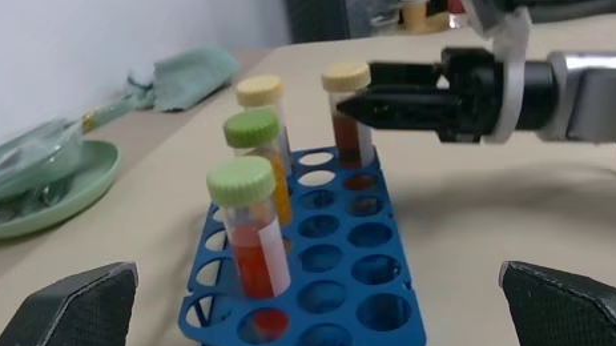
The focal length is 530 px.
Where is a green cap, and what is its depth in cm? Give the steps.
Pixel: (238, 182)
Endpoints: (210, 190), (273, 174)
Apparent size = sqrt((273 - 210)**2 + (190 - 174)**2) = 65 px
True size ~ 3.2 cm
Distance from the camera = focal length * true size / apparent size = 530 * 3.2 / 65 = 26.1 cm
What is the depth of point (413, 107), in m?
0.338
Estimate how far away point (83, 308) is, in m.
0.078
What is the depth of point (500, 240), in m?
0.359
